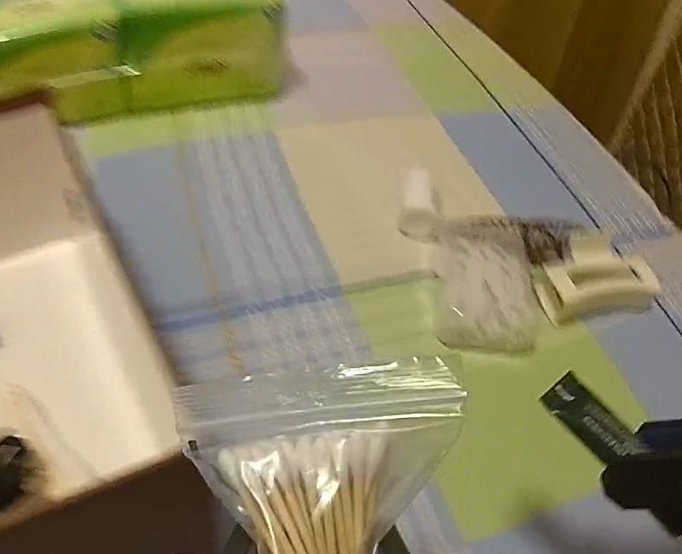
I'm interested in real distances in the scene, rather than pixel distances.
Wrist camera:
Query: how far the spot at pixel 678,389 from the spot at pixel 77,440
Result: roughly 36.9 cm
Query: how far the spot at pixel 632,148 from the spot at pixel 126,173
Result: roughly 82.8 cm
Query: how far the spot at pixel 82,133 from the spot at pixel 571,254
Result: roughly 38.0 cm
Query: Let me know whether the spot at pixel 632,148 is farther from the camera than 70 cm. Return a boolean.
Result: true
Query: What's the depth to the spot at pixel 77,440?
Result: roughly 30.3 cm
